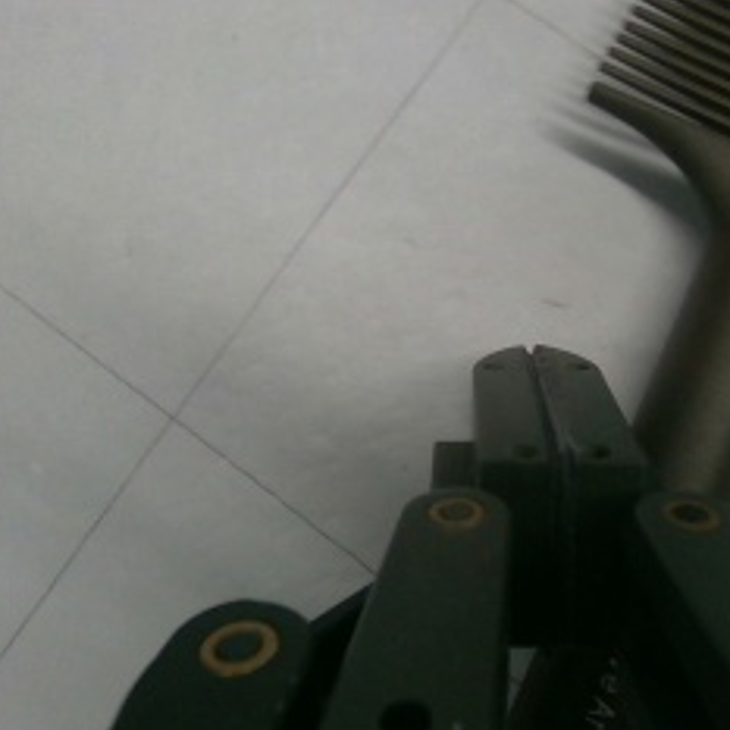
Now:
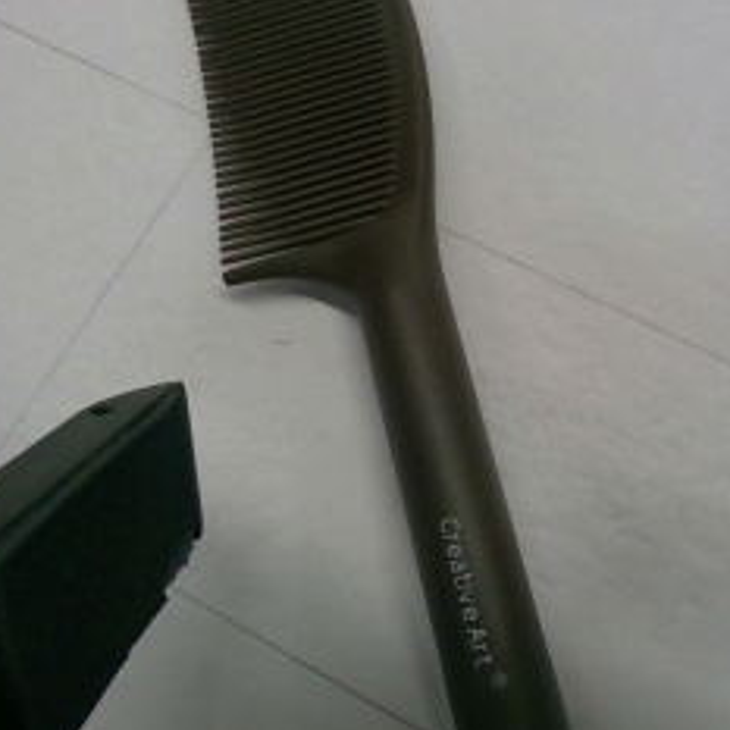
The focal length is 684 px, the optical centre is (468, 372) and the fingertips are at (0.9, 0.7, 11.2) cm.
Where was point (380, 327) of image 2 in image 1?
[718, 281]
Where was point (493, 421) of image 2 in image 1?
out of view
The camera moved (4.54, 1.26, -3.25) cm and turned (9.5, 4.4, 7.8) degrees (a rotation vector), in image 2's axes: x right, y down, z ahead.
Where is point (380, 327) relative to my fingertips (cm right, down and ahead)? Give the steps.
Same point in image 1: (718, 281)
Lens distortion: small
With the camera's turn undone = (718, 281) rotated by (-9.5, -4.4, -7.8) degrees = (651, 367)
Disparity in x = 651 - 380 = 271 px
Pixels from centre = 651 - 468 = 183 px
Depth = (focal length * move right - pixels from centre * move ahead) / disparity = (684 * 4.54 - 183 * (-3.25)) / 271 = (3105.36 - (-594.75)) / 271 = 3700.11 / 271 = 13.7 cm
Right of the camera = (x - centre x) * depth / focal length = (380 - 468) * 13.7 / 684 = -1.8 cm
Down from the camera = (y - centre y) * depth / focal length = (327 - 372) * 13.7 / 684 = -0.9 cm
Offset = (right, down, depth) - fingertips = (-1.8, -0.9, 13.7) - (0.9, 0.7, 11.2) = (-2.7, -1.6, 2.5) cm
Between the fingers? no
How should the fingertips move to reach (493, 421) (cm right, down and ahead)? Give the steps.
Same point in image 1: out of view, so can't triangulate
Estimated depth ~ 14.3 cm
Right of the camera = (x - centre x) * depth / focal length = (493 - 468) * 14.3 / 684 = 0.5 cm
Down from the camera = (y - centre y) * depth / focal length = (421 - 372) * 14.3 / 684 = 1.0 cm
Offset = (right, down, depth) - fingertips = (0.5, 1.0, 14.3) - (0.9, 0.7, 11.2) = (-0.4, 0.3, 3.1) cm
Between the fingers? no
